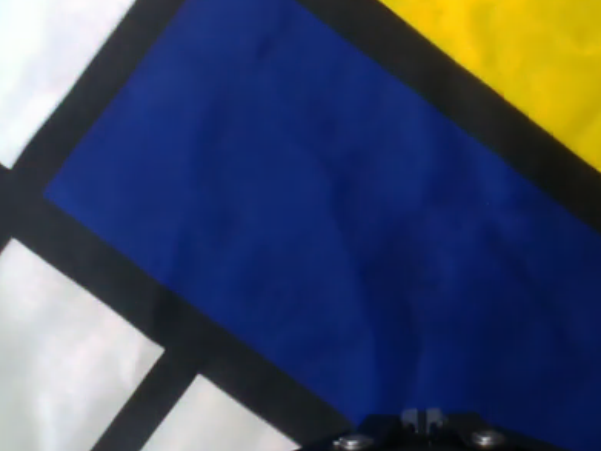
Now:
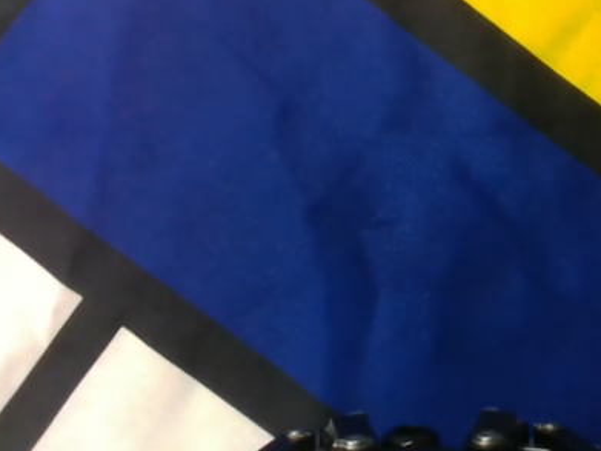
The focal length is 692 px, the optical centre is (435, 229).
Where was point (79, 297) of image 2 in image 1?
[161, 349]
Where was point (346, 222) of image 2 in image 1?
[393, 282]
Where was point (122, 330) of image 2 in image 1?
[198, 377]
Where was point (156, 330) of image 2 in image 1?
[229, 378]
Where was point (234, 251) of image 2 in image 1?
[296, 308]
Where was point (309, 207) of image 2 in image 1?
[361, 269]
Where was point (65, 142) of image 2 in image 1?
[149, 213]
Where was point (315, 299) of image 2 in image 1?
[366, 349]
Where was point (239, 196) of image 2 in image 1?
[300, 260]
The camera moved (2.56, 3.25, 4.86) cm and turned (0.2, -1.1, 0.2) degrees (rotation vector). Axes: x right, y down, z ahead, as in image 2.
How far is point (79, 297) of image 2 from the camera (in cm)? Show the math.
Match in image 1: (161, 349)
Lens distortion: small
Without the rotation = (161, 349) rotated by (-0.2, 1.1, -0.2) degrees = (177, 352)
Parallax in x = 177 − 79 = 98 px
Pixels from centre = 177 − 435 = -258 px
Depth = (focal length × move right − pixels from centre × move ahead) ÷ parallax = (692 × 2.56 − (-258) × 4.86) ÷ 98 = (1771.52 − (-1253.88)) ÷ 98 = 3025.4 ÷ 98 = 30.9 cm
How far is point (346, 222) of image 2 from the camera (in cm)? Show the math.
Match in image 1: (393, 282)
Lens distortion: small
Without the rotation = (393, 282) rotated by (-0.2, 1.1, -0.2) degrees = (407, 285)
Parallax in y = 285 − 222 = 63 px
Pixels from centre = 285 − 229 = 56 px
Depth = (focal length × move down − pixels from centre × move ahead) ÷ parallax = (692 × 3.25 − 56 × 4.86) ÷ 63 = (2249 − 272.16) ÷ 63 = 1976.84 ÷ 63 = 31.4 cm
